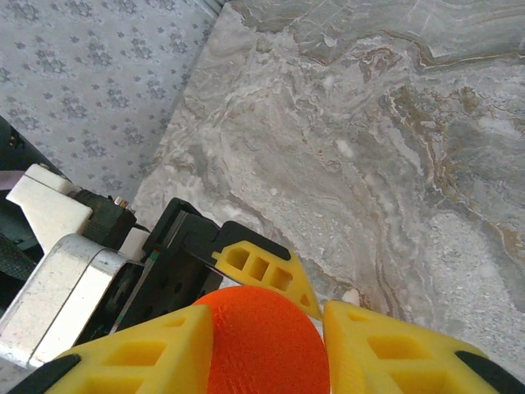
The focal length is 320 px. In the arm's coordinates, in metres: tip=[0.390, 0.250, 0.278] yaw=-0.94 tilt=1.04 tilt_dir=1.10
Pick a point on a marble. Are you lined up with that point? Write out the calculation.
Marble: pixel (359, 139)
Where the gripper would land, going straight down: (267, 318)
Offset right in the picture ~ -0.043 m (measured parallel to the ground, though from here the point appears right of the landing spot)
Offset up in the picture ~ 0.219 m
Picture right, in the arm's axes = (cos(yaw), sin(yaw)) = (cos(-0.94), sin(-0.94)) = (0.590, -0.808)
Picture up, in the arm's axes = (-sin(yaw), cos(yaw)) = (0.808, 0.590)
Move = offset right * picture right + offset up * picture up = -0.043 * (0.590, -0.808) + 0.219 * (0.808, 0.590) = (0.152, 0.164) m
New position = tip + move = (0.390, 0.250) + (0.152, 0.164) = (0.542, 0.414) m
Distance to move = sqrt(0.152**2 + 0.164**2) = 0.224 m
Lined up (within 0.02 m)? 0.224 >= 0.02, so no
